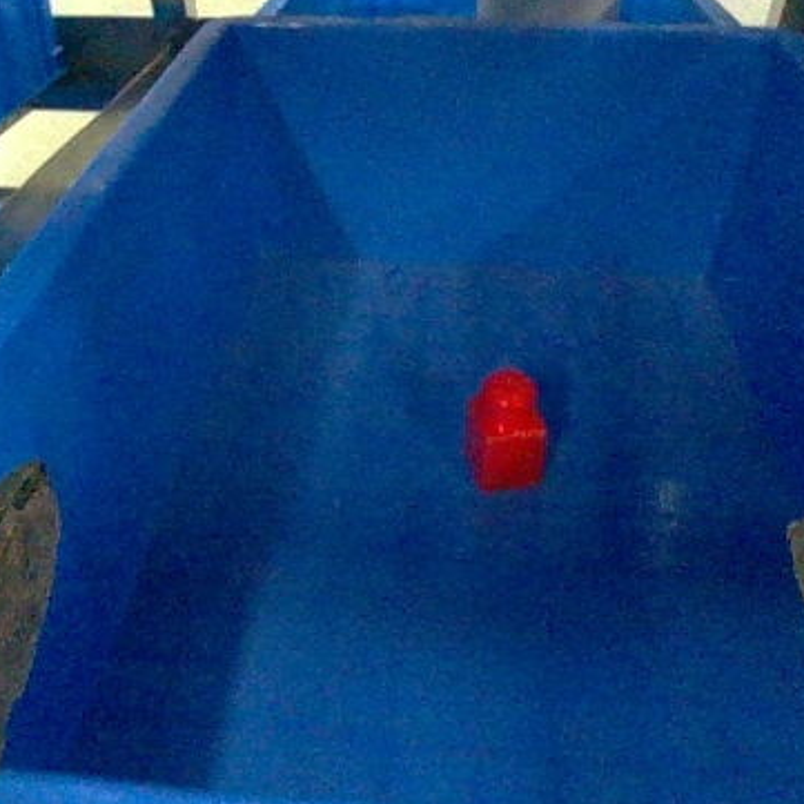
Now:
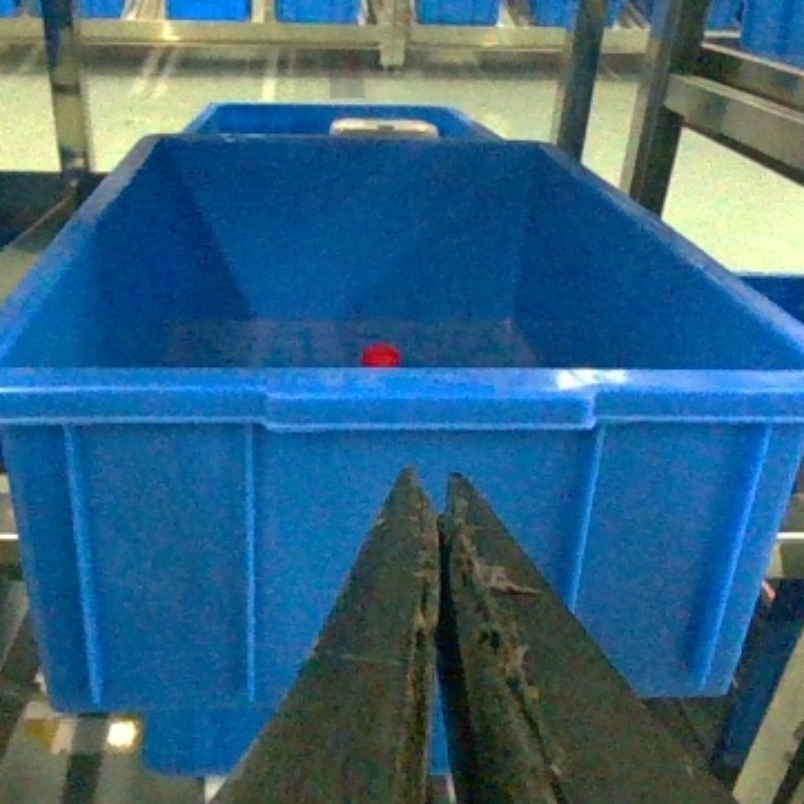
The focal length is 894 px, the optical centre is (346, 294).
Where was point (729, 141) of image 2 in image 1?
out of view
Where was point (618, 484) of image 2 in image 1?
out of view
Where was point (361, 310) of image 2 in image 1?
[501, 256]
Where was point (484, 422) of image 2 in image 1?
out of view
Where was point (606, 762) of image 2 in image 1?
on the gripper
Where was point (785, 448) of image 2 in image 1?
out of view
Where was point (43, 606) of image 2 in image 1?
out of view
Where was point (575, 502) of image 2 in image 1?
out of view
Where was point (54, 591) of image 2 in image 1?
out of view
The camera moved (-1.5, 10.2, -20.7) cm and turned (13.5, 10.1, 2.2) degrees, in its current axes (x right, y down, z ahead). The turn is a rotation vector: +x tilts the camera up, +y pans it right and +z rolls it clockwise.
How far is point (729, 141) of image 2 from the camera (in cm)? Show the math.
Same point in image 1: out of view, so can't triangulate
Estimated depth ≈ 102.4 cm
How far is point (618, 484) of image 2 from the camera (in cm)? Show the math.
Same point in image 1: out of view, so can't triangulate
Estimated depth ≈ 34.9 cm
